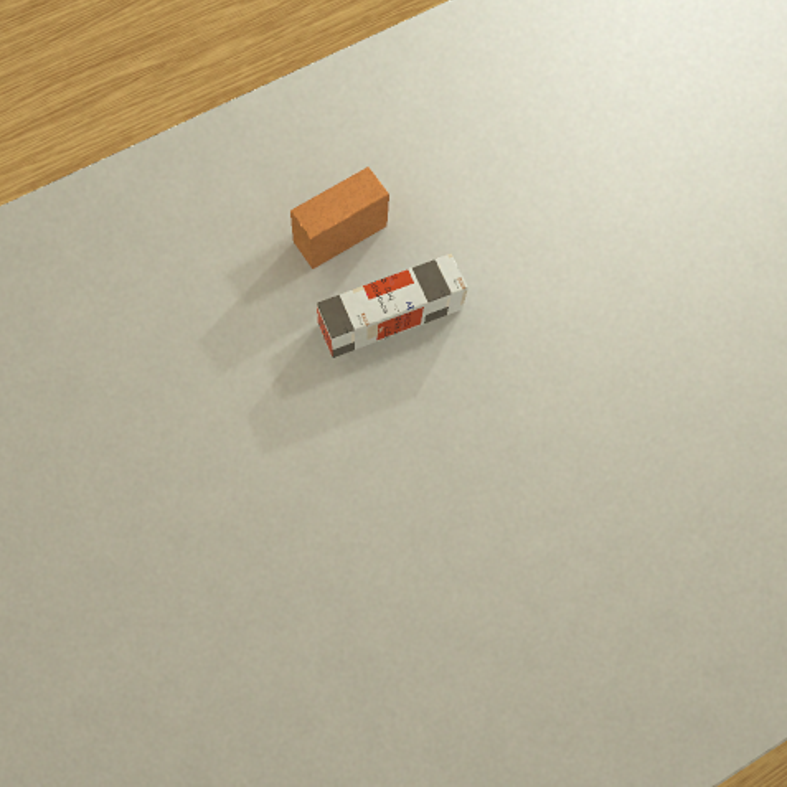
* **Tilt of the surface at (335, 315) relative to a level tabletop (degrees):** 1 degree
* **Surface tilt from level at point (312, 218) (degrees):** 0 degrees
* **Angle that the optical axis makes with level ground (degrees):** 71 degrees
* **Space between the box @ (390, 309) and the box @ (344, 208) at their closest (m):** 0.049 metres
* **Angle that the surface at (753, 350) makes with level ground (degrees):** 0 degrees
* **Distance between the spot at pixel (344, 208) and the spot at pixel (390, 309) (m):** 0.094 metres
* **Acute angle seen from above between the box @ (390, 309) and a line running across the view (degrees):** 23 degrees
